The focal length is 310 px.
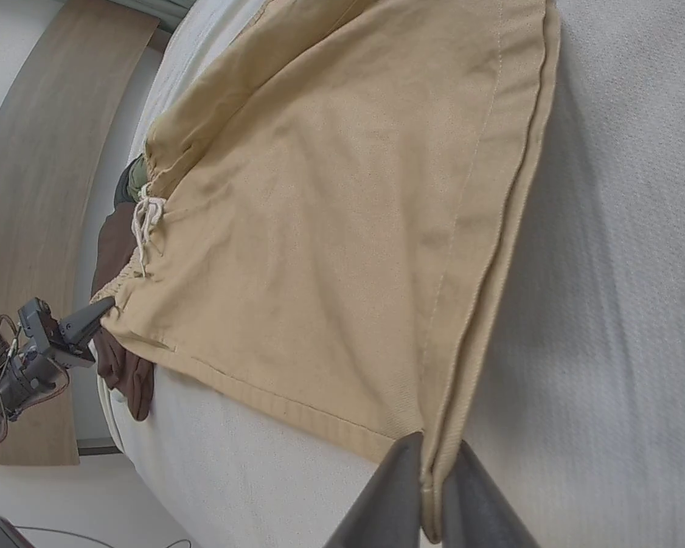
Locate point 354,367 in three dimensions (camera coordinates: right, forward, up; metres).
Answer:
(0.005, 0.150, -0.044)

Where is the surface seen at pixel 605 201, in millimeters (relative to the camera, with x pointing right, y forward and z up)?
(90, 83, 26)

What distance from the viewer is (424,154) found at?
0.441 ft

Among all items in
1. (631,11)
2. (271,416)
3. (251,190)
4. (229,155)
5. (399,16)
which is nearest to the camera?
(631,11)

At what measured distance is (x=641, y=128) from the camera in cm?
7.3

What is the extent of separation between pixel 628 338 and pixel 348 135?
16.5 cm

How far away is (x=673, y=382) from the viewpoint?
0.061 meters

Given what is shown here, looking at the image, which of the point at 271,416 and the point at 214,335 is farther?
the point at 214,335

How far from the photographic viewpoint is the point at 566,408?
0.284 feet

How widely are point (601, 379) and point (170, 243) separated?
373 millimetres

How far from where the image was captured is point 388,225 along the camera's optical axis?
14.5 cm

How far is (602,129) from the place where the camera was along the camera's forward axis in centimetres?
8.4

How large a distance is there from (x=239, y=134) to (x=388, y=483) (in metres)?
0.279

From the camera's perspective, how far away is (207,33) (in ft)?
1.861

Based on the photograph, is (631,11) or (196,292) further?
(196,292)

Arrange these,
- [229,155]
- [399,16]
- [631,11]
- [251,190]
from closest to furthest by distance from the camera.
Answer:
[631,11] → [399,16] → [251,190] → [229,155]

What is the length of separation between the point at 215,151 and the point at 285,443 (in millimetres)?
257

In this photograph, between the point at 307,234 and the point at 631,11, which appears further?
the point at 307,234

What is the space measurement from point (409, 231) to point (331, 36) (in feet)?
0.508

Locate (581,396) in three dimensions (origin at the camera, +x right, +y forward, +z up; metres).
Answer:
(0.079, 0.083, -0.044)

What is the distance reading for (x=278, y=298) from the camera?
0.649 feet

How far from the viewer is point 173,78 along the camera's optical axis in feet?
2.256

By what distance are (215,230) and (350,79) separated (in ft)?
0.518
